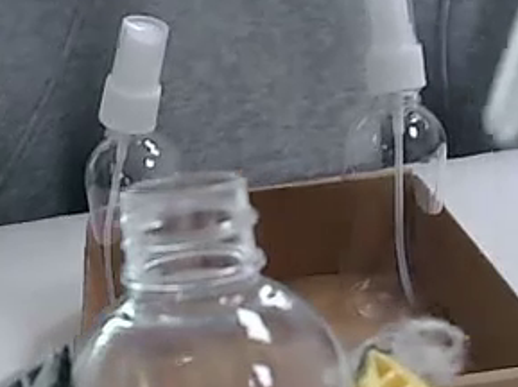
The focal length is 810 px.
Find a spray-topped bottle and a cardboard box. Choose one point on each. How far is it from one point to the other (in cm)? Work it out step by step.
Spray-topped bottle: at (397, 135), depth ≈ 33.8 cm
Cardboard box: at (321, 230), depth ≈ 37.8 cm
Gap in the image plane ≈ 4.6 cm
Depth gap = 37.8 - 33.8 = 4.0 cm
Total distance = sqrt(gap in the image plane^2 + depth gap^2) = sqrt(4.6^2 + 4.0^2) = 6.1 cm
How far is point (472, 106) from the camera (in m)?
0.578
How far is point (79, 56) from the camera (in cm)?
48.3
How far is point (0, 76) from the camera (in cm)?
49.1
